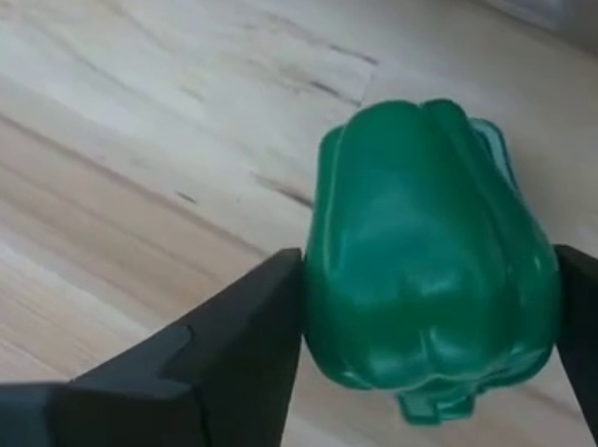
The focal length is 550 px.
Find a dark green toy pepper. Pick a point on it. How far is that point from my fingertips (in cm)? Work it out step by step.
Where the fingertips would meet: pixel (426, 267), depth ≈ 10.9 cm
Dark green toy pepper: pixel (432, 273), depth ≈ 8.3 cm
Ahead = object depth − fingertip depth = 8.3 − 10.9 = -2.6 cm
Right of the fingertips ≈ -0.2 cm
Down from the fingertips ≈ -0.4 cm
Distance = √(ahead² + right² + down²) = √((-2.6)² + (-0.2)² + (-0.4)²) = 2.6 cm
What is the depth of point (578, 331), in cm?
9.0
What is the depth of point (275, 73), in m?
0.133
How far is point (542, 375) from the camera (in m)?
0.123
